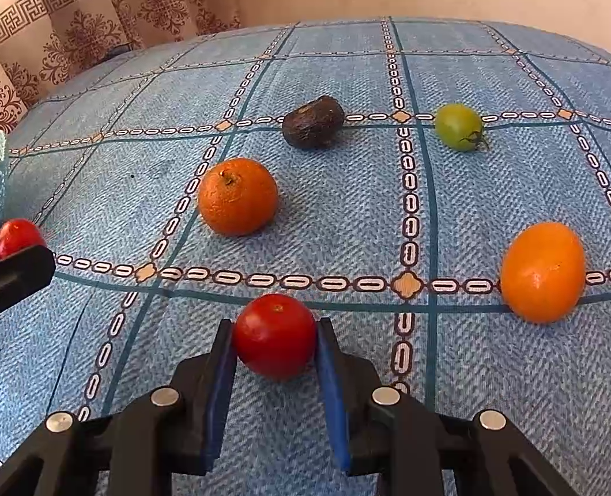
Question: Tell me how far into the scene point (x=142, y=119) sits, measured from the camera. Measure in mm.
Answer: around 267 millimeters

Question: camera to point (x=459, y=375) distance pls
Measure in mm.
Answer: around 115 millimeters

Question: Estimate how far from the lens point (x=220, y=409) is. Measure in mm.
Answer: around 83 millimeters

Question: Would you say point (x=546, y=57) or point (x=536, y=164) is farther from the camera?
Answer: point (x=546, y=57)

